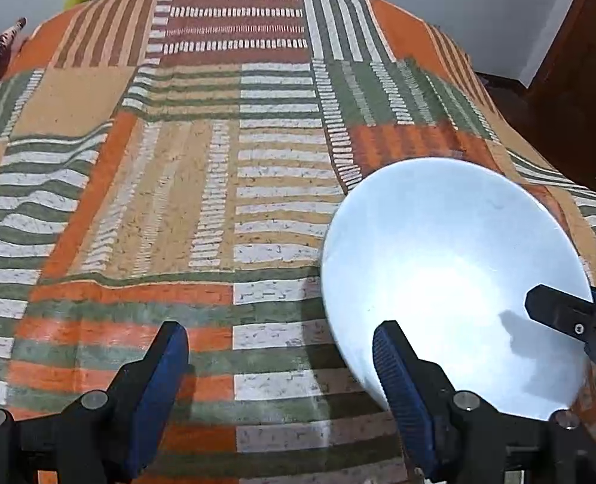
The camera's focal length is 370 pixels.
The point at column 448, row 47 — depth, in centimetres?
about 51.3 centimetres
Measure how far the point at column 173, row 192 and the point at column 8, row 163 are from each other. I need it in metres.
about 0.182 metres
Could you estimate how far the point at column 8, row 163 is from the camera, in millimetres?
about 253 millimetres
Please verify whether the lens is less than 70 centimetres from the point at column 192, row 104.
yes
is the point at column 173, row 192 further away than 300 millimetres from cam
no
